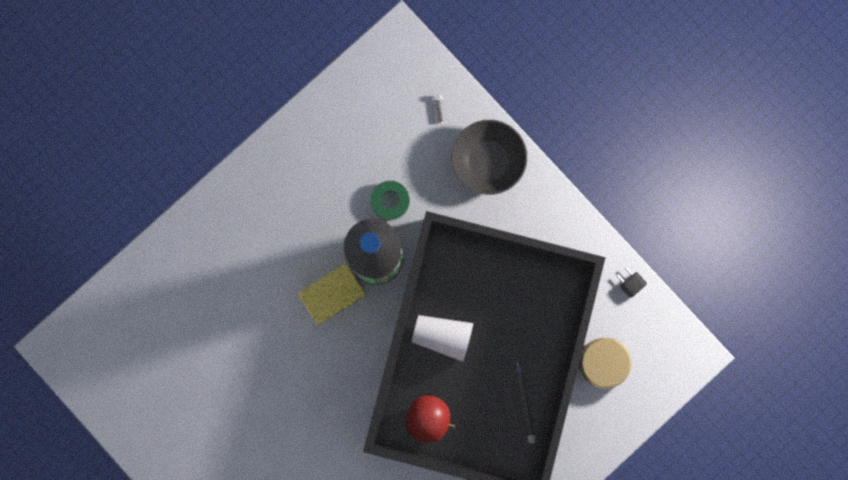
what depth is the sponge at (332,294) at 2.41 m.
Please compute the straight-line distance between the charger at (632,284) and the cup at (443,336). 0.33 m.
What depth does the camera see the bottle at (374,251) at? 2.14 m.
